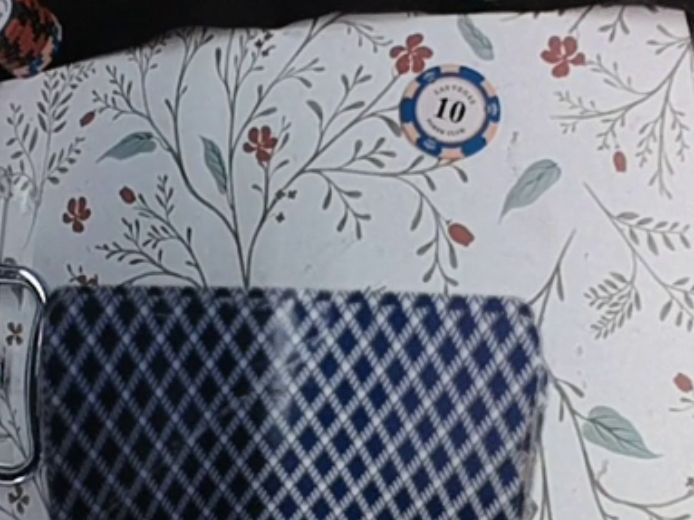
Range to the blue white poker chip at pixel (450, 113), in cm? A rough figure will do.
23 cm, roughly.
